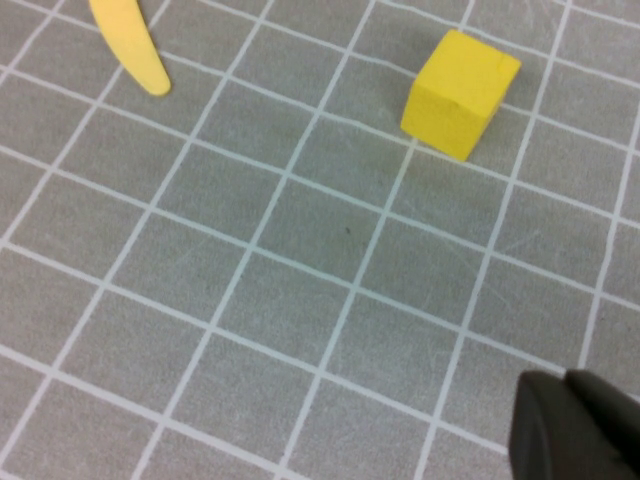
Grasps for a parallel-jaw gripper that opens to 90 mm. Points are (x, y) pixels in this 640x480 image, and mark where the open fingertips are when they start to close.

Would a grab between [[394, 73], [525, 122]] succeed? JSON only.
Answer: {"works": true}

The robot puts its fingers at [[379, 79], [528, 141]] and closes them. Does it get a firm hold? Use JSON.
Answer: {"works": true}

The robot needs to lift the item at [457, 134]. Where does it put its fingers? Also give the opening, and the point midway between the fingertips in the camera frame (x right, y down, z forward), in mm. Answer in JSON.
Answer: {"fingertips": [[397, 82], [509, 137]], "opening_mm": 58, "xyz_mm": [63, -68, 286]}

